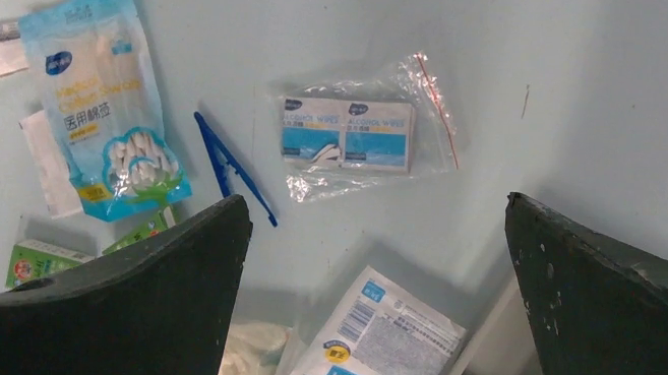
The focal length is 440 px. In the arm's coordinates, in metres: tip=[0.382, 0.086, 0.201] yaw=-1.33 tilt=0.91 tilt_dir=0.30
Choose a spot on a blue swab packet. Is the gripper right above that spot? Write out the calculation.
Blue swab packet: pixel (106, 101)
Going straight down, the gripper lands at: (396, 179)
Offset right in the image ≈ -0.220 m
Offset up in the image ≈ 0.059 m
Image right, in the arm's axes = (cos(yaw), sin(yaw)) = (cos(-1.33), sin(-1.33)) = (0.238, -0.971)
Image up, in the arm's axes = (-sin(yaw), cos(yaw)) = (0.971, 0.238)
Move = offset right · image right + offset up · image up = -0.220 · (0.238, -0.971) + 0.059 · (0.971, 0.238) = (0.005, 0.228) m
Goal = tip + move = (0.382, 0.086) + (0.005, 0.228) = (0.387, 0.314) m
Distance to move = √(0.005² + 0.228²) = 0.228 m
Lined up (within 0.02 m)? 0.228 ≥ 0.02, so no
